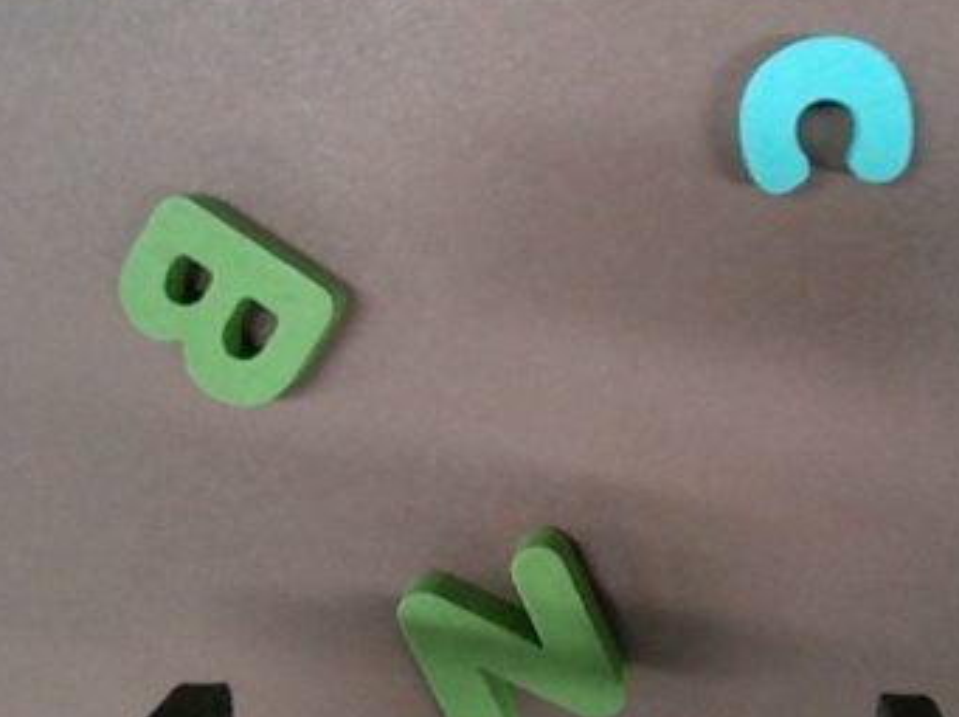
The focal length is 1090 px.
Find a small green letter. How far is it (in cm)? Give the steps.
Pixel: (206, 276)
Edges: (136, 243), (310, 362)
Span in pixels = √((310 - 136)² + (362 - 243)²) = 211 px
Actual span ≈ 3.2 cm
Distance = focal length · actual span / span in pixels = 1090 · 3.2 / 211 = 16.5 cm
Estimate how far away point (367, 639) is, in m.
0.184
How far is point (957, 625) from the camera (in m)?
0.179
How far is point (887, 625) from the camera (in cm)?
18.0
